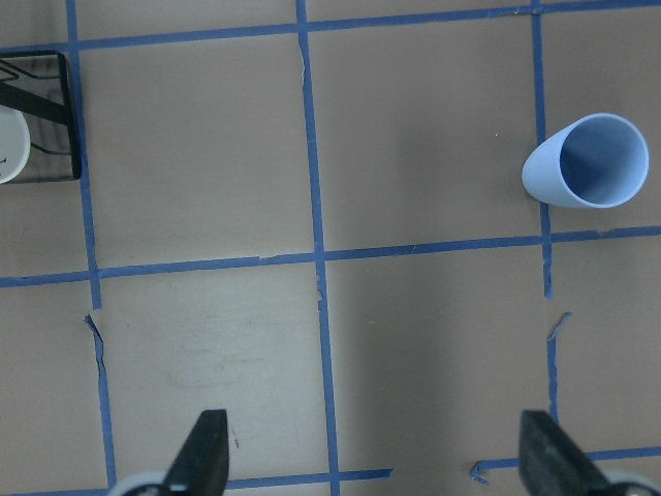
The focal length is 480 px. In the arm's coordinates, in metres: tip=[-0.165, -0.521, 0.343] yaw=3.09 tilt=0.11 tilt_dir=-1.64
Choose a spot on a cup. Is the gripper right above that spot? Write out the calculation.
Cup: at (593, 164)
Spot straight below the gripper: (347, 304)
Offset right in the picture: about 0.243 m
Offset up in the picture: about 0.136 m
Picture right, in the arm's axes = (cos(yaw), sin(yaw)) = (cos(3.09), sin(3.09)) = (-0.999, 0.052)
Picture up, in the arm's axes = (-sin(yaw), cos(yaw)) = (-0.052, -0.999)
Move = offset right * picture right + offset up * picture up = 0.243 * (-0.999, 0.052) + 0.136 * (-0.052, -0.999) = (-0.250, -0.123) m
Target = tip + move = (-0.165, -0.521) + (-0.250, -0.123) = (-0.415, -0.644) m
Length of the move = sqrt((-0.250)^2 + (-0.123)^2) = 0.279 m
Lined up (within 0.02 m)? 0.279 >= 0.02, so no
